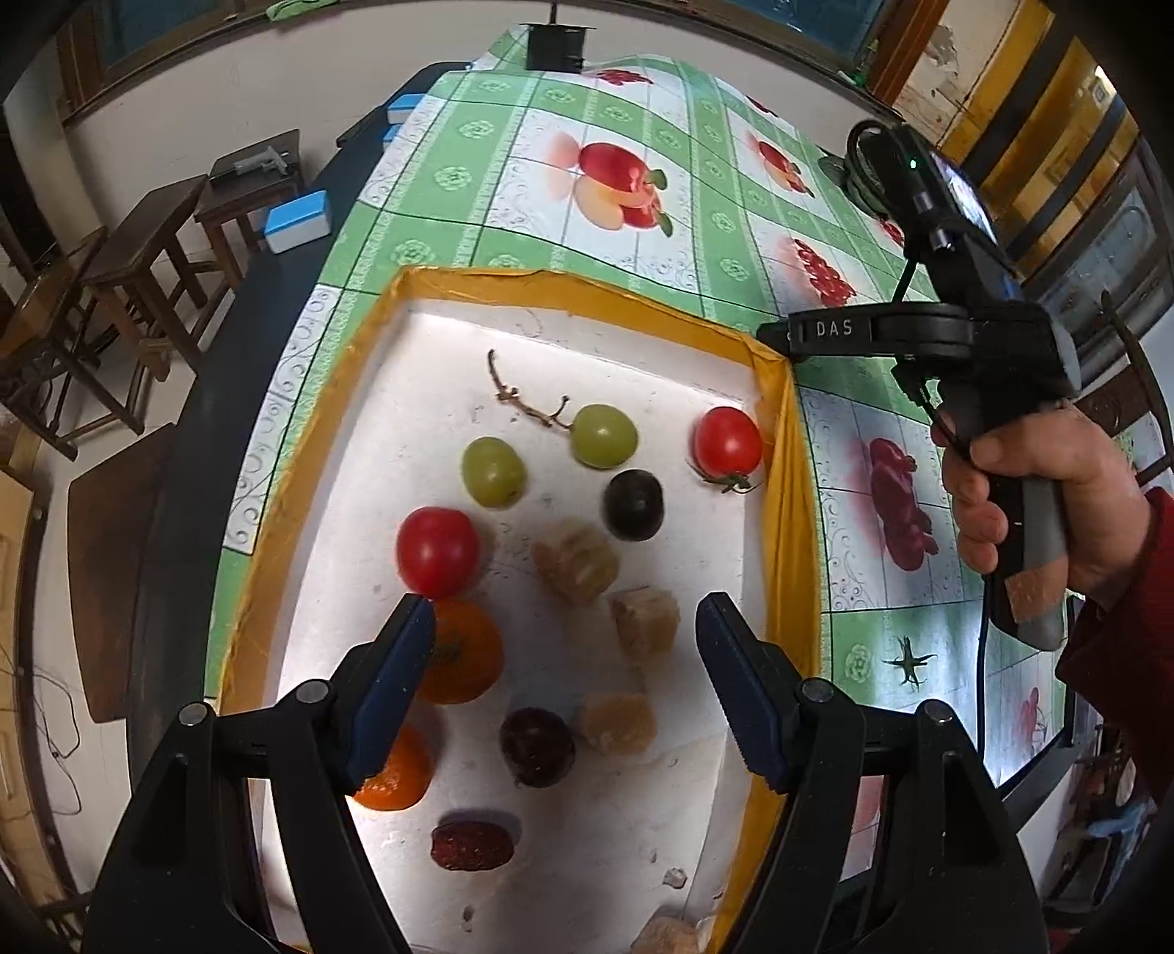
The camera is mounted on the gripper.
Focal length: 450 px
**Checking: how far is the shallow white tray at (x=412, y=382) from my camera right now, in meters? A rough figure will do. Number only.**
0.19

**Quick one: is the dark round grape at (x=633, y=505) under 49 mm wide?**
yes

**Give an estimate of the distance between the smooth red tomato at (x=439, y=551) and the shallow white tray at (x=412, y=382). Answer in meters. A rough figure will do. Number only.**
0.09

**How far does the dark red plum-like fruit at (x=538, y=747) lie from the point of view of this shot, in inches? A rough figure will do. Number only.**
5

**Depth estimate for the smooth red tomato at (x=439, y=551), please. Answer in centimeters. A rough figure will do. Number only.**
14

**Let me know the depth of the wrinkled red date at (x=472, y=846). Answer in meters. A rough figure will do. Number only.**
0.12

